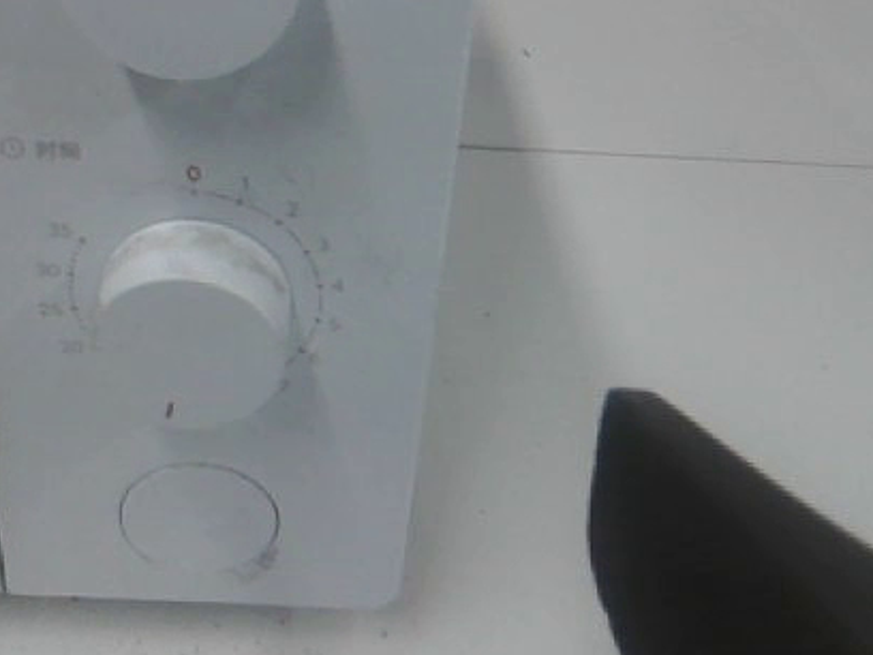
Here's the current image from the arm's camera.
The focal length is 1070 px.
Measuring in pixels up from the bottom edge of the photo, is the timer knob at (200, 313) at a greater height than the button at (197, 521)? Yes
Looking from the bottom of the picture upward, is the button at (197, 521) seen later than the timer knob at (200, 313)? No
